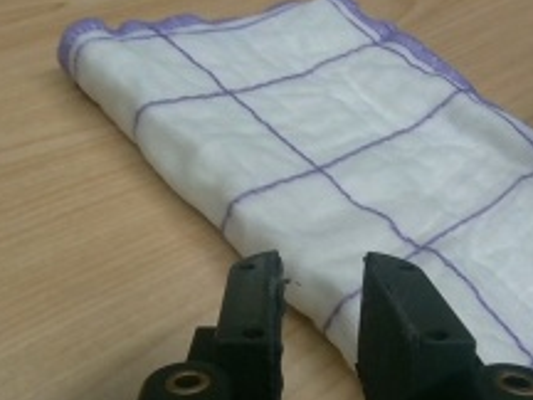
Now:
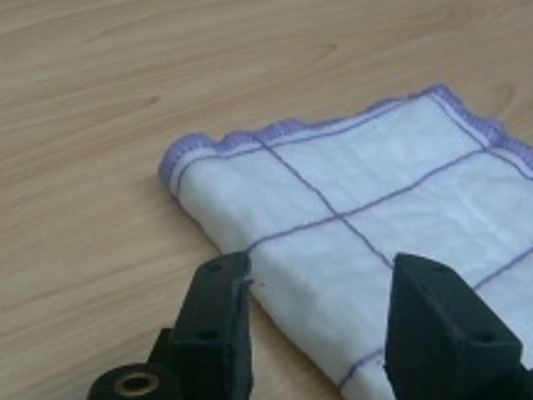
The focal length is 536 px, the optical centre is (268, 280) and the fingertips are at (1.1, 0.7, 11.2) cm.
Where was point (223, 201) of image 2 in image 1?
[114, 72]
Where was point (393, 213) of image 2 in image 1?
[282, 93]
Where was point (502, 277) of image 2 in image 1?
[382, 145]
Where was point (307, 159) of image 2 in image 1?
[202, 46]
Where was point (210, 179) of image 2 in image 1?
[103, 55]
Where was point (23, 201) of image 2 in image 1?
out of view
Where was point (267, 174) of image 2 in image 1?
[160, 54]
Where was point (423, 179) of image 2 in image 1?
[314, 67]
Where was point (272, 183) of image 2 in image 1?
[164, 62]
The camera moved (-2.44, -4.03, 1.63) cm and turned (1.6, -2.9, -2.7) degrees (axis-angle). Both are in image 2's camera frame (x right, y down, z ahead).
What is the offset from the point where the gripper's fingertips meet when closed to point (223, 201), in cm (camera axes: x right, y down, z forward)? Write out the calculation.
Same point in image 1: (114, 72)
Lens distortion: small
Without the rotation = (114, 72) rotated by (-1.6, 2.9, 2.7) degrees = (154, 85)
Parallax in y = 85 - 201 = -116 px
Pixels from centre = 85 - 280 = -195 px
Depth = (focal length * move down - pixels from centre * move ahead) / parallax = (536 * (-4.03) - (-195) * 1.63) / (-116) = (-2160.08 - (-317.85)) / (-116) = -1842.23 / (-116) = 15.9 cm
Right of the camera = (x - centre x) * depth / focal length = (223 - 268) * 15.9 / 536 = -1.3 cm
Down from the camera = (y - centre y) * depth / focal length = (201 - 280) * 15.9 / 536 = -2.3 cm
Offset = (right, down, depth) - fingertips = (-1.3, -2.3, 15.9) - (1.1, 0.7, 11.2) = (-2.4, -3.0, 4.7) cm
Would the fingertips close on that exact spot? no
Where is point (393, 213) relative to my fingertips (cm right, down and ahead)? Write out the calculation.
Same point in image 1: (282, 93)
Lens distortion: small
Without the rotation = (282, 93) rotated by (-1.6, 2.9, 2.7) degrees = (317, 111)
Parallax in y = 111 - 213 = -102 px
Pixels from centre = 111 - 280 = -169 px
Depth = (focal length * move down - pixels from centre * move ahead) / parallax = (536 * (-4.03) - (-169) * 1.63) / (-102) = (-2160.08 - (-275.47)) / (-102) = -1884.61 / (-102) = 18.5 cm
Right of the camera = (x - centre x) * depth / focal length = (393 - 268) * 18.5 / 536 = 4.3 cm
Down from the camera = (y - centre y) * depth / focal length = (213 - 280) * 18.5 / 536 = -2.3 cm
Offset = (right, down, depth) - fingertips = (4.3, -2.3, 18.5) - (1.1, 0.7, 11.2) = (3.2, -3.0, 7.3) cm
Would the fingertips close on that exact spot? no
